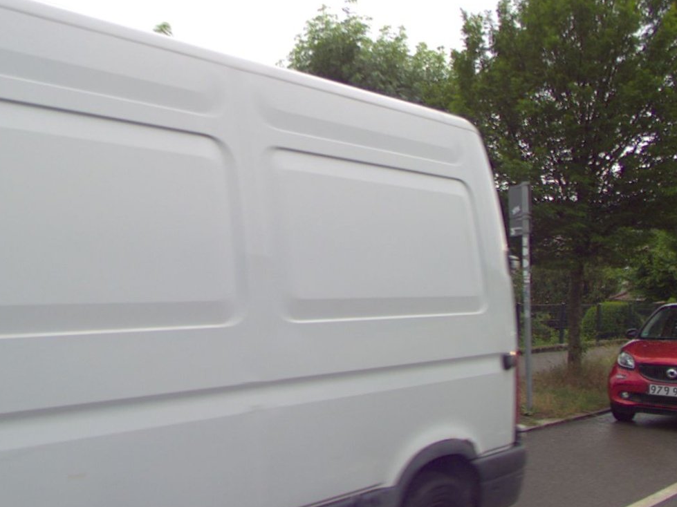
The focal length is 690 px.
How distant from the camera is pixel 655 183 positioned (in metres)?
10.5

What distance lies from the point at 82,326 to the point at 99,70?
806 millimetres

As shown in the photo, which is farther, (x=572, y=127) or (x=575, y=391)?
(x=575, y=391)

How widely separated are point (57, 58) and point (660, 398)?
8.64 metres

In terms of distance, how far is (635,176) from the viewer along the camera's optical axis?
1046 cm

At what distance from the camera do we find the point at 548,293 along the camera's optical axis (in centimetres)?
3625

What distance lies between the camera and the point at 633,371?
365 inches

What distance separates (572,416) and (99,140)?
842cm

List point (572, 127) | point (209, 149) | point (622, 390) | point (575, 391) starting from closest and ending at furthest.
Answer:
point (209, 149), point (622, 390), point (572, 127), point (575, 391)

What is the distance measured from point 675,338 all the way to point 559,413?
64.3 inches

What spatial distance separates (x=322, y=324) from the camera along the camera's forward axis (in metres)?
2.72

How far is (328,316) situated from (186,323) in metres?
0.72

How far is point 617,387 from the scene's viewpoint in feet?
30.5

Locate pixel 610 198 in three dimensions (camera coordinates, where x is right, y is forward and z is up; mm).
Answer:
(4133, 11614, 804)

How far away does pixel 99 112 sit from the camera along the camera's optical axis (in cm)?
213

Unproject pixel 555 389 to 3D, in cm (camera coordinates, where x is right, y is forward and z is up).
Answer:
(323, 1106, -201)

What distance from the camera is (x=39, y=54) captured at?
6.50ft

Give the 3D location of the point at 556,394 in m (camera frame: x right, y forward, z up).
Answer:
(2.86, 9.78, -1.85)

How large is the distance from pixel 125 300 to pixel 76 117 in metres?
0.58

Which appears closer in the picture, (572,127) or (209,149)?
(209,149)

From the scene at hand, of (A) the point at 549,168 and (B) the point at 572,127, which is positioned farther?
(A) the point at 549,168

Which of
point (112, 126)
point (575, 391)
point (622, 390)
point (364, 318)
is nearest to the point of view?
point (112, 126)

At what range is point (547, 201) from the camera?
10.3 m
